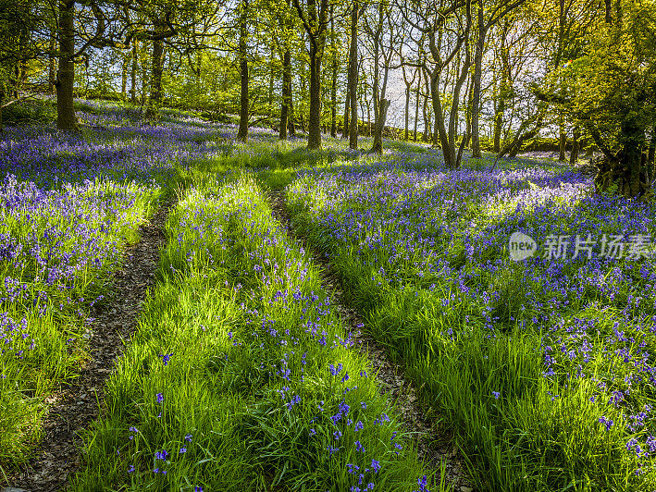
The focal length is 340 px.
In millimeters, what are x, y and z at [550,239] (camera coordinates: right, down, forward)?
(3486, -94, 5146)

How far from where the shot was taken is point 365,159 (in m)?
13.0

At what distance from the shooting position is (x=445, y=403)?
9.29 feet

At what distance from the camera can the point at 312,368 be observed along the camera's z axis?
2910mm

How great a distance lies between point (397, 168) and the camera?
1123 cm

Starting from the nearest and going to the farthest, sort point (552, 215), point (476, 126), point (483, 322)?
point (483, 322) → point (552, 215) → point (476, 126)

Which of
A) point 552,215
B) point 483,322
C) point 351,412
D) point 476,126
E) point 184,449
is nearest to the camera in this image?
point 184,449

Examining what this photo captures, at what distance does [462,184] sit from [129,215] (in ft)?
25.1

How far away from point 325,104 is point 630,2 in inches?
601

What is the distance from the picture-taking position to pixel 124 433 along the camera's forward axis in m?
2.40

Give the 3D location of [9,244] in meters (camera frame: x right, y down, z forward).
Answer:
(-3.69, -0.02, 4.13)

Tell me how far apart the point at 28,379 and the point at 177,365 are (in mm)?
1090

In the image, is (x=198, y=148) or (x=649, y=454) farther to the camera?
(x=198, y=148)

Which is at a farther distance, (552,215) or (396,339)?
(552,215)

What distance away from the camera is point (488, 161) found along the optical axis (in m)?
16.3

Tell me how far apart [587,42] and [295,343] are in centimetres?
1011

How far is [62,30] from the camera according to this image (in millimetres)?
7025

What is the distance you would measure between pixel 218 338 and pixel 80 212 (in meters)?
3.53

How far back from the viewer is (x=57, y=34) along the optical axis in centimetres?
927

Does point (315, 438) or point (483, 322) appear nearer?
point (315, 438)

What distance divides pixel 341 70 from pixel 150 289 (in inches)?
1032

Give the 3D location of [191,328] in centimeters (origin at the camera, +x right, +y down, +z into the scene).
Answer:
(-134, 82, 342)

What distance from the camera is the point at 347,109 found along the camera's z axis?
3226 centimetres
